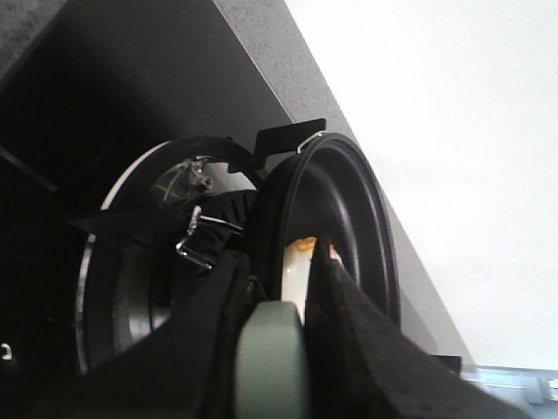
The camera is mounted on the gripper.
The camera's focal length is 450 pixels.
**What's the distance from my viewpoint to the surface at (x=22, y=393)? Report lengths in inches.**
6.7

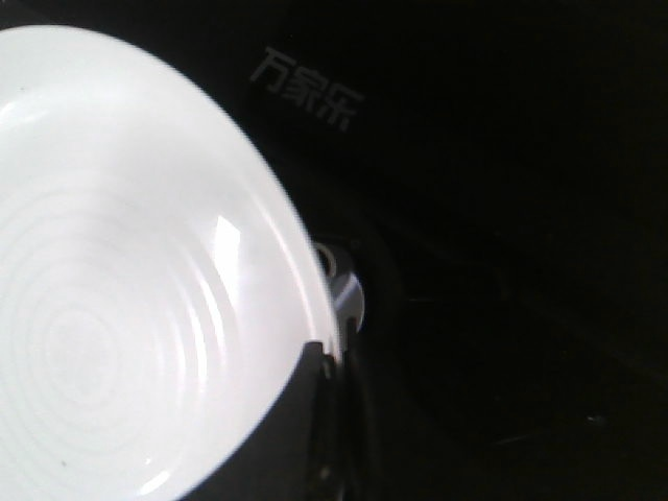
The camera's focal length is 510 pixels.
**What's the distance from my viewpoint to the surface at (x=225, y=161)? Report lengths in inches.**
5.1

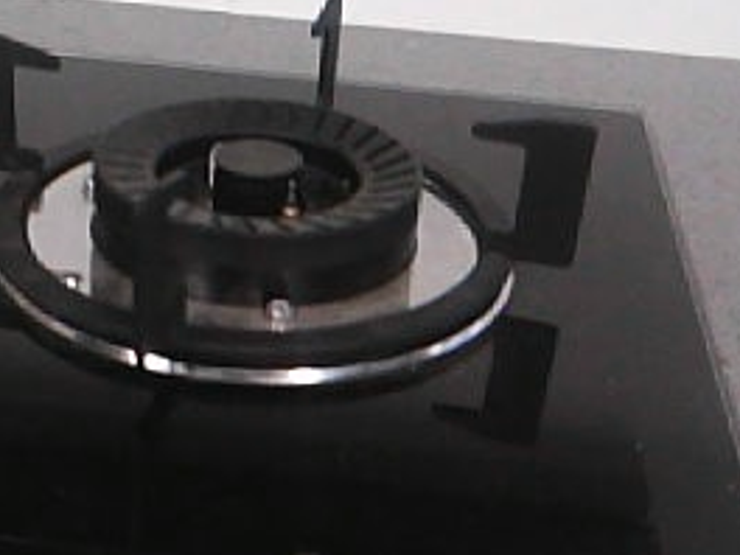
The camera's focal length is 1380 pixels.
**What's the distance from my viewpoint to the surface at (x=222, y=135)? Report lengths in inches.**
19.1

